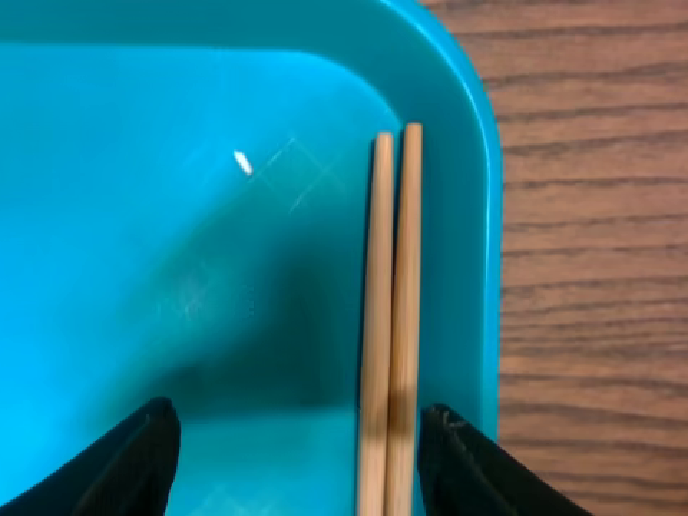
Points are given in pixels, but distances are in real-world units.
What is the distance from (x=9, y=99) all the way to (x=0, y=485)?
9.5cm

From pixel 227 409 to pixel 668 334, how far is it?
0.12m

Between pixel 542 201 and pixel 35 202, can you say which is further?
pixel 542 201

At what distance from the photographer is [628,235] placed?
13.1cm

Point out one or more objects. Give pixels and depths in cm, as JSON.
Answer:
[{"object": "single rice grain", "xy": [245, 162], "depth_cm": 11.3}]

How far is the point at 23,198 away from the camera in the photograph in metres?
0.11

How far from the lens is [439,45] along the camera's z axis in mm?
105

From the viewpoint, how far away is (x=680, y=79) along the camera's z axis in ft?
0.43

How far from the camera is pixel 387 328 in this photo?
115 mm

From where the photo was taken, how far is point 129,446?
0.07 meters

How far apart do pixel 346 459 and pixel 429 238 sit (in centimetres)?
5.9

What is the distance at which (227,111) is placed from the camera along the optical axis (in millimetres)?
112

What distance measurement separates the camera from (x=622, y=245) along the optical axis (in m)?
0.13

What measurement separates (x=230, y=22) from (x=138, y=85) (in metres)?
0.03

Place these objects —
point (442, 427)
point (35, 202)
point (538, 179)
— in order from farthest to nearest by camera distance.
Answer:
point (538, 179), point (35, 202), point (442, 427)

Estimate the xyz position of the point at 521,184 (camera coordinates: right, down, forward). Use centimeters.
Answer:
(4.6, -1.9, 12.7)

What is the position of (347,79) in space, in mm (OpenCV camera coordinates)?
(1, -44, 115)

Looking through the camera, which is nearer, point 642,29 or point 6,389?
point 6,389
